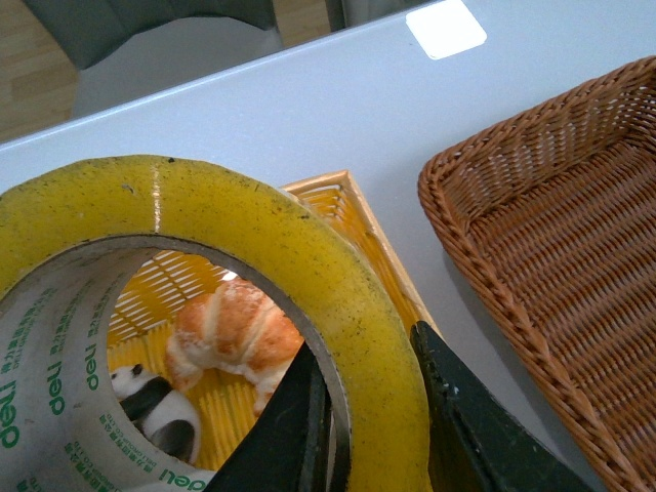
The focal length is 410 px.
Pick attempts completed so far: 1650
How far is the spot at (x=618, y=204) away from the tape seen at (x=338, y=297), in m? 0.353
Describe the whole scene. A large yellow roll of tape, with green print inside its pale core, is held close to the camera by a black gripper. Behind it on a pale table is a yellow basket containing a croissant and a black and white panda toy, with a brown wicker basket to the right. A white rounded rectangle is near the table's far edge, and a grey chair stands on a wooden floor beyond.
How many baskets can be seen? Two baskets
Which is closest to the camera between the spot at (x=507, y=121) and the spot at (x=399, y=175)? spot at (x=507, y=121)
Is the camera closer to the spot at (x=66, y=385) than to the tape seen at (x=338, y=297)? No.
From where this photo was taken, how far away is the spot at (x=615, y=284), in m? 0.303
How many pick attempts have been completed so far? 1650 pick attempts
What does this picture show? A black gripper holds a yellow roll of tape in front of a yellow basket with a croissant and a panda toy in it, next to a brown wicker basket.
